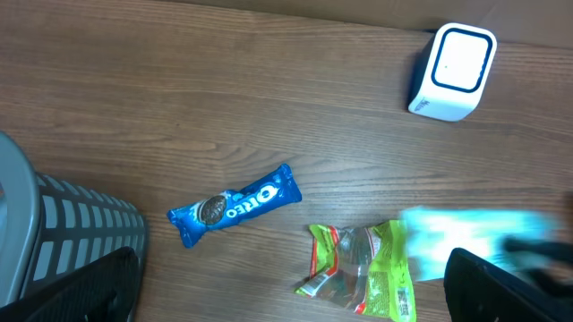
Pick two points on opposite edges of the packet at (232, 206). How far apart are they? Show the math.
True span: about 17.9 cm
Edges: (179, 229), (294, 180)
Apparent span = sqrt((294 - 179)^2 + (229 - 180)^2) = 125 px
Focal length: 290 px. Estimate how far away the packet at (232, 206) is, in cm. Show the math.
Depth = focal length * true span / apparent span = 290 * 17.9 / 125 = 41.5 cm
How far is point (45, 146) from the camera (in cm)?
47.1
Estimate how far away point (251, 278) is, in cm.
43.5
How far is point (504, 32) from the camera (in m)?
0.49
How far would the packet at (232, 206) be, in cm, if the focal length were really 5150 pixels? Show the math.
Depth = focal length * true span / apparent span = 5150 * 17.9 / 125 = 737.5 cm
